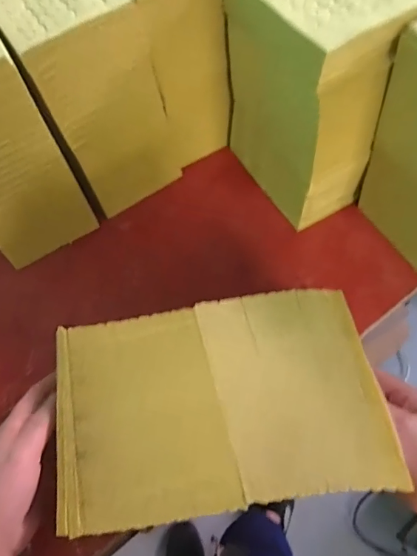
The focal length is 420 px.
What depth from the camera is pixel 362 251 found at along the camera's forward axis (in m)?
0.507

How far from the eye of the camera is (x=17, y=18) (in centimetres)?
39.5

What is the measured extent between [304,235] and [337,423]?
0.860ft

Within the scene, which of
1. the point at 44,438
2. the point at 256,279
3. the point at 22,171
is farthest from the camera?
the point at 256,279

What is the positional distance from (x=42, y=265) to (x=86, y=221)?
0.079 metres

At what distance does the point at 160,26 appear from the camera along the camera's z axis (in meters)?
0.415

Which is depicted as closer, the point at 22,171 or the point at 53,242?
the point at 22,171

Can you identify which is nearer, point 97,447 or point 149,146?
point 97,447

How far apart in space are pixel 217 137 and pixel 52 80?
24.7cm

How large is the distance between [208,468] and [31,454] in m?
0.138

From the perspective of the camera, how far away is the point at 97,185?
55.9 centimetres

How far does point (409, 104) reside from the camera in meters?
0.402

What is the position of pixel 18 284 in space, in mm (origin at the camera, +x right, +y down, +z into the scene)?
(-234, 8, 514)

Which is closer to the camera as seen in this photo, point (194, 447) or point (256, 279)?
point (194, 447)

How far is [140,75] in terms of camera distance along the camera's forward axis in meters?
0.443

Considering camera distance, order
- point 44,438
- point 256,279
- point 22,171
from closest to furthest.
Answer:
point 44,438 → point 22,171 → point 256,279

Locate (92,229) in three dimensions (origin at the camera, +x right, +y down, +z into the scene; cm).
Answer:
(-15.0, -6.2, 54.1)

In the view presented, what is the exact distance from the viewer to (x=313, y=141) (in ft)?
1.378

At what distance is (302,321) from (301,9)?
0.274 meters

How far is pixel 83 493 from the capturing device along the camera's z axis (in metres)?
0.316

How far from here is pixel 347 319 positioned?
36.1 cm

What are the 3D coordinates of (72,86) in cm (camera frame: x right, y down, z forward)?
(-13.6, -19.1, 41.8)

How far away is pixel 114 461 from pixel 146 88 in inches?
14.73
